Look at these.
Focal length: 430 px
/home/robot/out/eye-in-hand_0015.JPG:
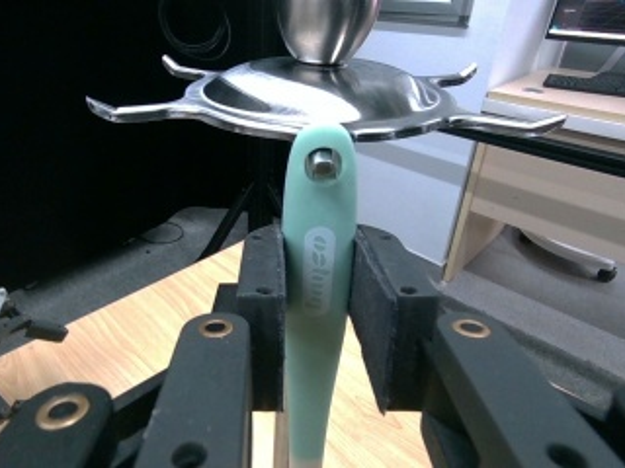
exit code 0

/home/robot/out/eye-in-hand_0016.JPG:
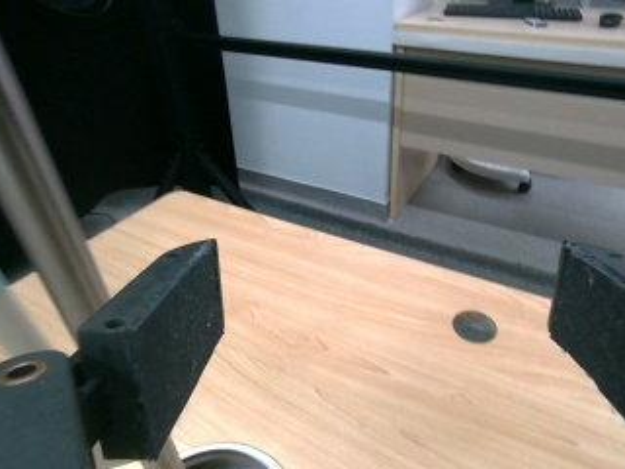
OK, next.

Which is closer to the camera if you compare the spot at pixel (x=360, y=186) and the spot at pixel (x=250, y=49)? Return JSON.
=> {"answer": "spot at pixel (x=250, y=49)"}
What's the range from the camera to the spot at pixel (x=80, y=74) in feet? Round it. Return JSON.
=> {"answer_ft": 5}
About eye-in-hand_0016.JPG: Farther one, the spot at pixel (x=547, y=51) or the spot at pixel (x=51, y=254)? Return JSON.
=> {"answer": "spot at pixel (x=547, y=51)"}
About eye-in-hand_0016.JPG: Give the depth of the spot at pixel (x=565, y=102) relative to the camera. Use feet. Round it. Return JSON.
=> {"answer_ft": 4}
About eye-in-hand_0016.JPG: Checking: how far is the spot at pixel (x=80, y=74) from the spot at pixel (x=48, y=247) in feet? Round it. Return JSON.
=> {"answer_ft": 5}
